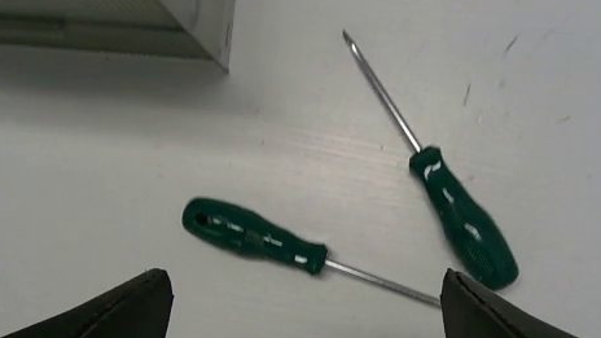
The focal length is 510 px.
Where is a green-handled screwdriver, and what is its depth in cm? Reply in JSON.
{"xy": [477, 241], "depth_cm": 30.2}
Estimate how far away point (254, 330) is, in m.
0.344
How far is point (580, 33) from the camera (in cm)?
32.6
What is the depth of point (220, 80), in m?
0.357
